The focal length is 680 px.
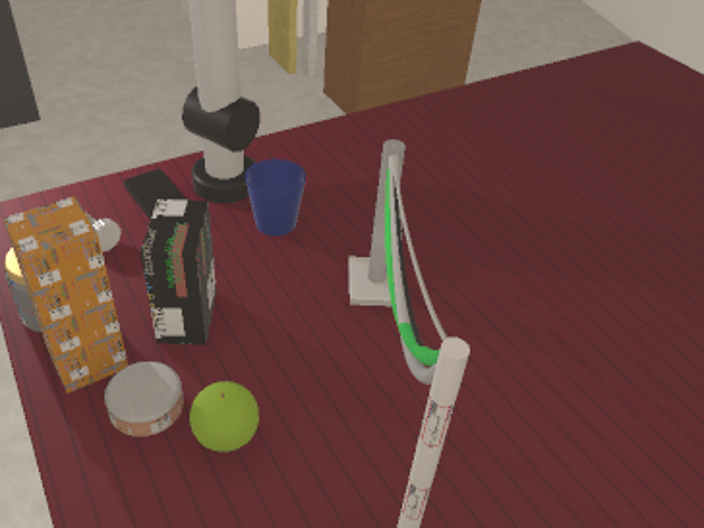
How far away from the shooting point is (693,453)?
0.80 meters

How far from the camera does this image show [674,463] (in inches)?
31.14

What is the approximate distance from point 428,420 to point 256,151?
794mm

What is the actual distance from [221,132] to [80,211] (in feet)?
1.07

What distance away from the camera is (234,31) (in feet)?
3.02

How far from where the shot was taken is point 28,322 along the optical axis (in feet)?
2.76

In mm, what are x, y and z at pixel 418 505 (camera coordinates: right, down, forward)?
(54, 197, 565)

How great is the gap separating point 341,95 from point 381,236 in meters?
2.09

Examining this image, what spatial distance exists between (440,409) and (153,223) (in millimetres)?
451

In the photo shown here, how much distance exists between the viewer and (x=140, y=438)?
0.76 m

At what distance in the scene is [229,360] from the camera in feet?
2.78

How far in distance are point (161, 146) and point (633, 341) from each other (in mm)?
2108

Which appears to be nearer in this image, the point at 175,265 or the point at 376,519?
the point at 376,519

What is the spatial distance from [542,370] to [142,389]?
48.7 cm

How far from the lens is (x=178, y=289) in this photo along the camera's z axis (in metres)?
0.79

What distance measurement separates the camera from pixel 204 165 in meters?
1.09

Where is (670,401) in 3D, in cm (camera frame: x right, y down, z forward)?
(38.3, 16.5, 85.5)

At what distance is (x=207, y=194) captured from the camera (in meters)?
1.06

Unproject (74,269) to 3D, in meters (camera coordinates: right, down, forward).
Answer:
(-0.286, 0.006, 0.690)
